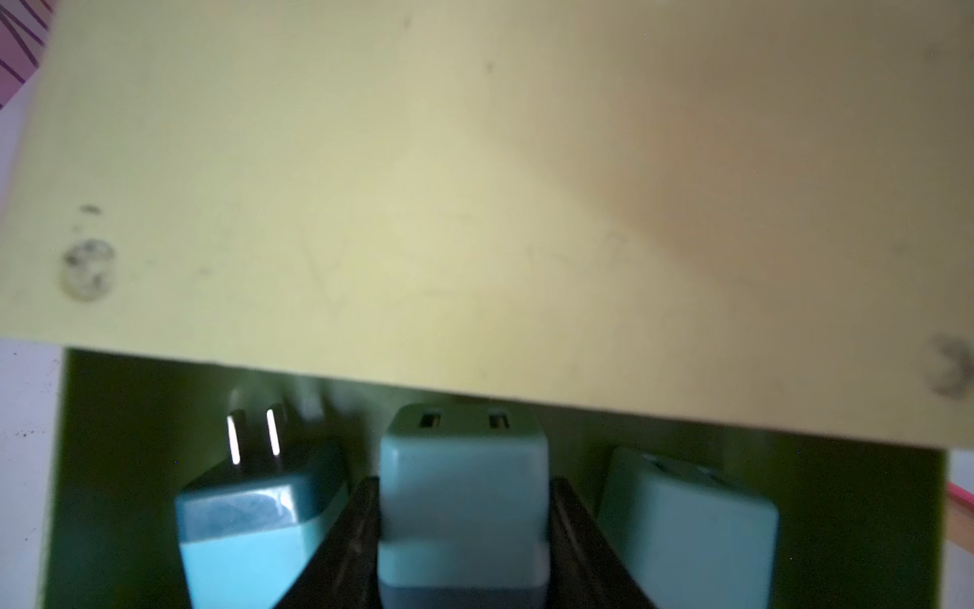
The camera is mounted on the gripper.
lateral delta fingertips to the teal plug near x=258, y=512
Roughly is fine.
Left by 59 mm.
